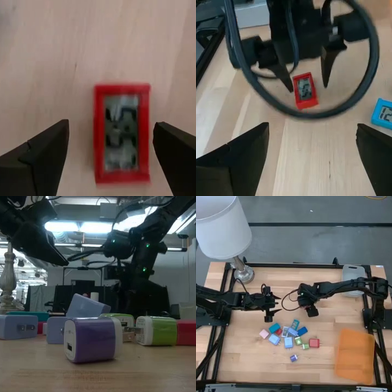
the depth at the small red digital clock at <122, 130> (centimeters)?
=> Close to 10.8 cm.
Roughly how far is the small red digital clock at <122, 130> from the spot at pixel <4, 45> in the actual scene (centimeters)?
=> approx 9.3 cm
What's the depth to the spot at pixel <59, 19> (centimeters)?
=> The camera is 11.6 cm from the spot at pixel <59, 19>.
